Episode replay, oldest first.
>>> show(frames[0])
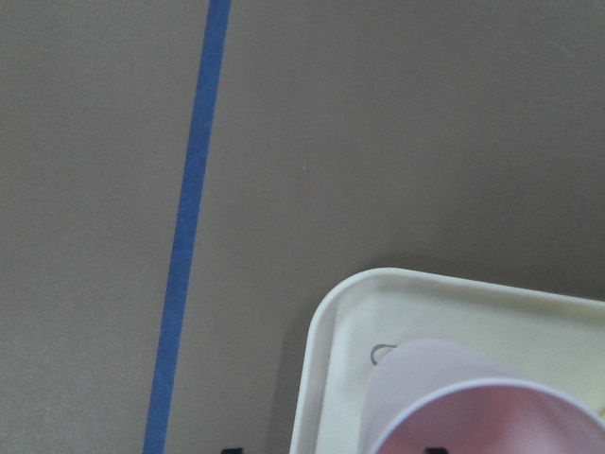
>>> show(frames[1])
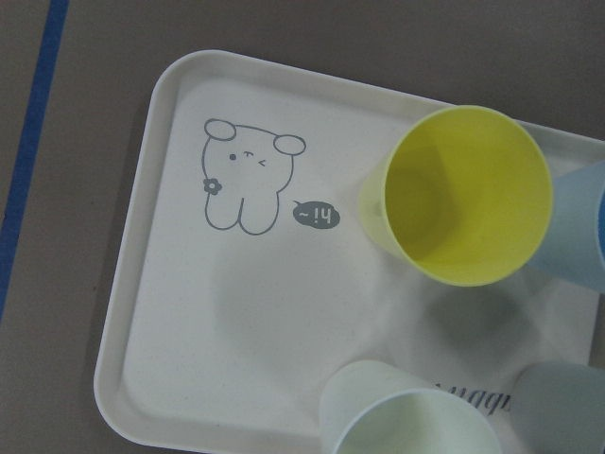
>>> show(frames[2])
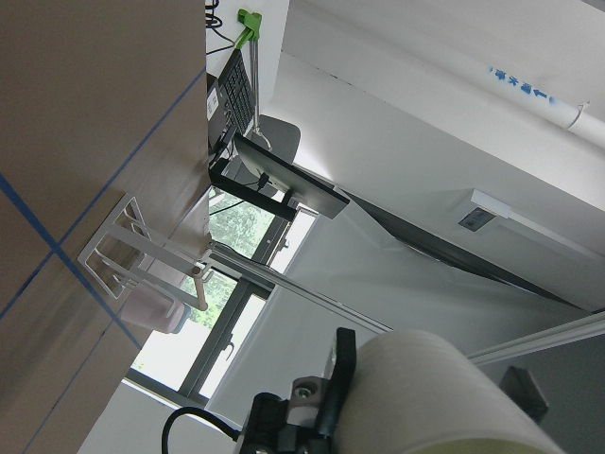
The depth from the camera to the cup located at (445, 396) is 18.6 cm.
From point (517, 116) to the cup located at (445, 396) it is 257.9 cm.
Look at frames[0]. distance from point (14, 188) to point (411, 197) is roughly 18.7 cm
